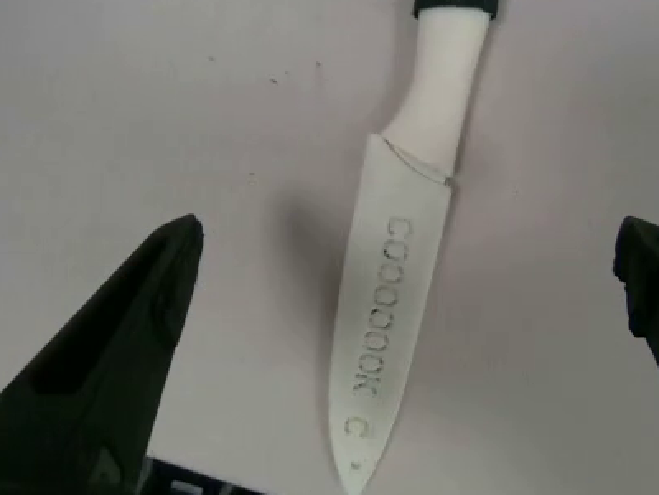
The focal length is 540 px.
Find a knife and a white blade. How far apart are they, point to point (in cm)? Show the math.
Knife: pixel (412, 152), depth: about 13.9 cm
White blade: pixel (404, 190), depth: about 14.1 cm
Difference in the image plane: about 1.0 cm
Depth difference = 14.1 - 13.9 = 0.2 cm
Distance = sqrt(difference in the image plane^2 + depth difference^2) = sqrt(1.0^2 + 0.2^2) = 1.0 cm
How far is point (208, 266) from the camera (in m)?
0.15
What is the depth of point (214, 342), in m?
0.16
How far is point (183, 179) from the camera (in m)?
0.14
